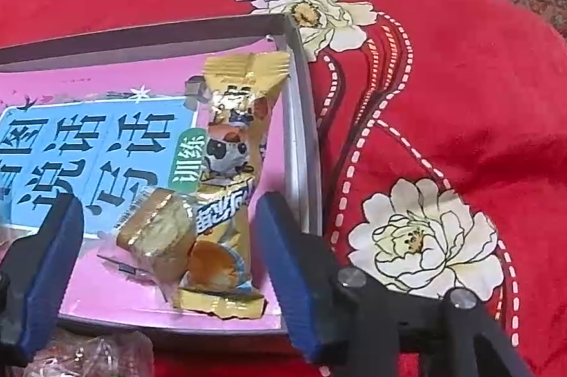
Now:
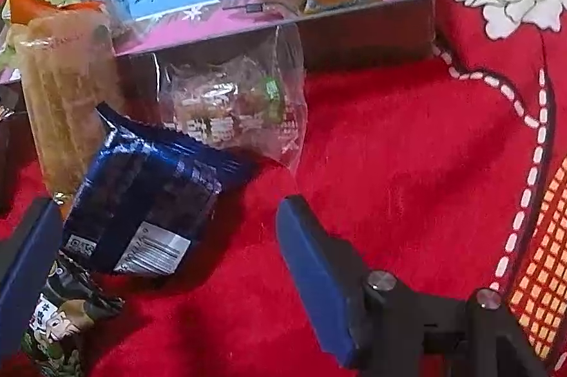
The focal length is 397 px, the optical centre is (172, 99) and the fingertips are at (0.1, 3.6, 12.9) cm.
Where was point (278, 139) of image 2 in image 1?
out of view
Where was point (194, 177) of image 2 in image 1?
out of view
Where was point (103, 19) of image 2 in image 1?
out of view
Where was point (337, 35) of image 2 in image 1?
[200, 342]
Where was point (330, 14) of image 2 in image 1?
[192, 331]
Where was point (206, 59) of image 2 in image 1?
[62, 331]
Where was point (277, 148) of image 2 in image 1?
out of view
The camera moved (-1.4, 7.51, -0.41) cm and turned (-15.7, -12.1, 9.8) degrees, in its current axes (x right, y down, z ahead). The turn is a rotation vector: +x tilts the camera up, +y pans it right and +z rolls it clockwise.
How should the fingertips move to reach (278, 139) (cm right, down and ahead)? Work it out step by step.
Match in image 1: out of view, so can't triangulate
Depth: about 14.7 cm
Right of the camera: about 4.1 cm
Down from the camera: about 1.5 cm
From the fingertips = (right, down, depth) - fingertips = (4.1, 1.5, 14.7) - (0.1, 3.6, 12.9) = (4.0, -2.1, 1.8) cm
Between the fingers? no
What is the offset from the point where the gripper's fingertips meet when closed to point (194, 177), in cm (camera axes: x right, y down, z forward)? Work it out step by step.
Match in image 1: out of view, so can't triangulate
Depth: about 14.6 cm
Right of the camera = (x - centre x) * depth / focal length = (194 - 172) * 14.6 / 397 = 0.8 cm
Down from the camera = (y - centre y) * depth / focal length = (177 - 99) * 14.6 / 397 = 2.9 cm
From the fingertips = (right, down, depth) - fingertips = (0.8, 2.9, 14.6) - (0.1, 3.6, 12.9) = (0.7, -0.7, 1.7) cm
Between the fingers? no
